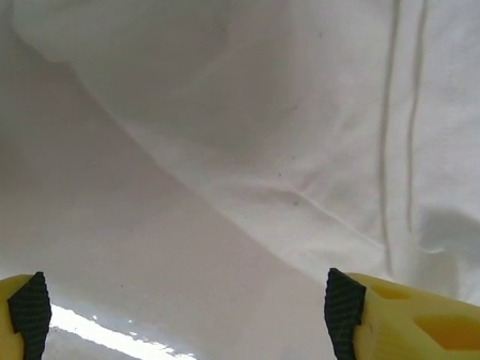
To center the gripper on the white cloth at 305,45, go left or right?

right

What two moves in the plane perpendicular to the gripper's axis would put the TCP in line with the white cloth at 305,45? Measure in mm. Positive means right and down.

(39, -40)

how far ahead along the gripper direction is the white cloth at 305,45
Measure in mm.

66

